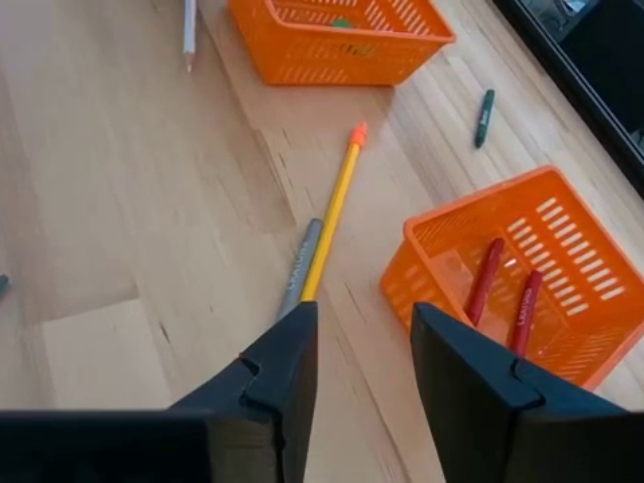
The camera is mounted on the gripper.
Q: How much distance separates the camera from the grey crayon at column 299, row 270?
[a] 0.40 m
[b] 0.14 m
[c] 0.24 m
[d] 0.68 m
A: [c]
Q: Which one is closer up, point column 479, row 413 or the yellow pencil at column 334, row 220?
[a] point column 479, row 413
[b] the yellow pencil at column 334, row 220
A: [a]
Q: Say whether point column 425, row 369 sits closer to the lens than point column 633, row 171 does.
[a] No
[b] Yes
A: [b]
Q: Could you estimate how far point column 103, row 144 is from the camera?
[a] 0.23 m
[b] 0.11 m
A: [a]
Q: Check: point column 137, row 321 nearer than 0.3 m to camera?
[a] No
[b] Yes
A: [b]
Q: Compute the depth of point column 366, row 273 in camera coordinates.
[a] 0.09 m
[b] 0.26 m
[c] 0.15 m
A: [b]
